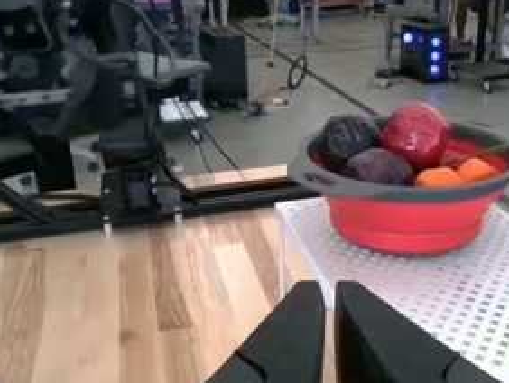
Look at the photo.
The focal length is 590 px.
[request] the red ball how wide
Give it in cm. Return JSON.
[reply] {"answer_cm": 5.6}
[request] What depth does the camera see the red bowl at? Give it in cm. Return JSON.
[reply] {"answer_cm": 47.9}
